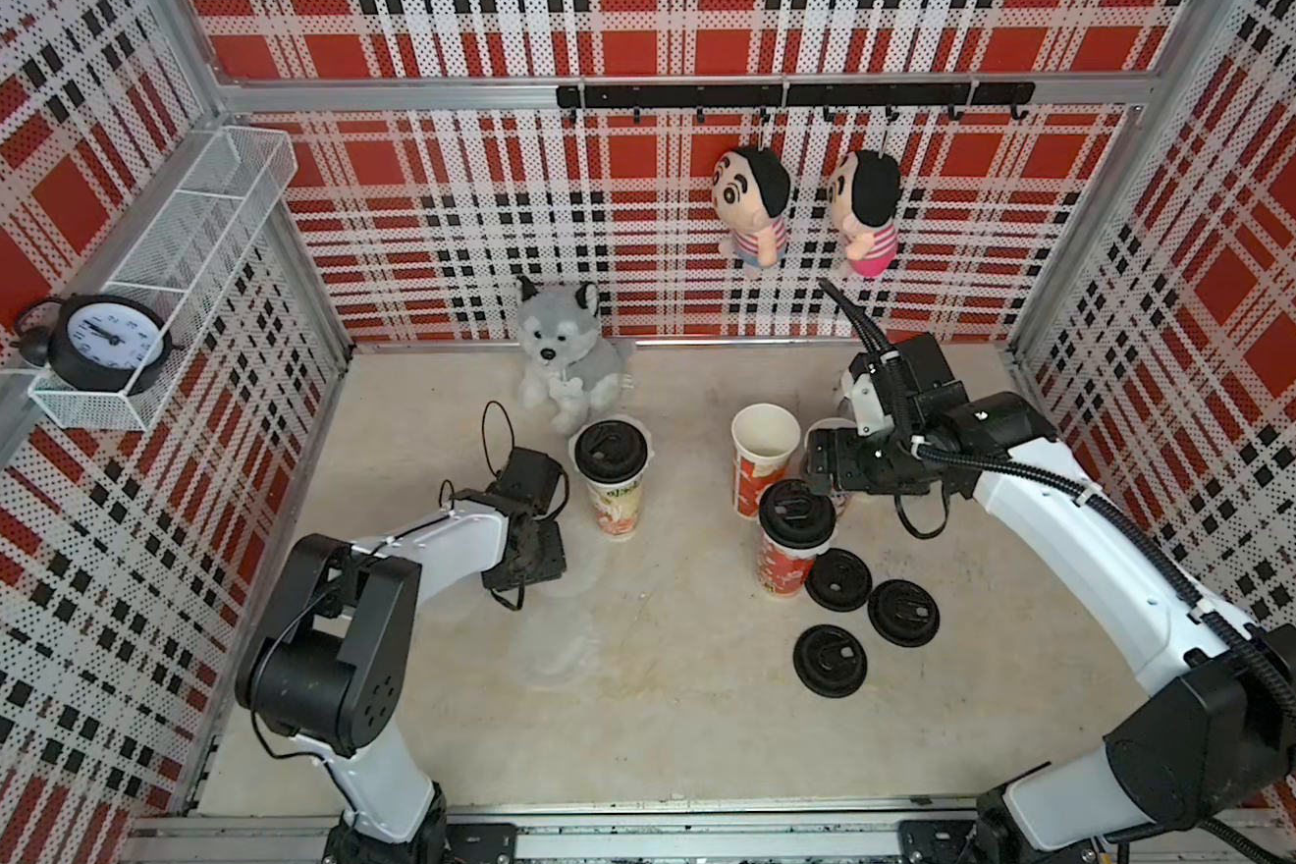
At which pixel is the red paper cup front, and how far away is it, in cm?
(783, 576), 87.5 cm
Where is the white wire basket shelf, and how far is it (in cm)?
(124, 358), 65.2 cm
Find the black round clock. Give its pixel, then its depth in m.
(104, 344), 0.653 m
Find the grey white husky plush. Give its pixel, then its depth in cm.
(571, 366), 104.0 cm
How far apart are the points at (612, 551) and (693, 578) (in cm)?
11.9
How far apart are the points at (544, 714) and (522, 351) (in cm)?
48.4
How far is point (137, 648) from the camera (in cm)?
78.6
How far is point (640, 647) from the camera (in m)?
0.90
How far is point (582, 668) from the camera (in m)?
0.88
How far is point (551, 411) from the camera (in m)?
1.12
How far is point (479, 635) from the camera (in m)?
0.92
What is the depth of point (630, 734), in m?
0.83
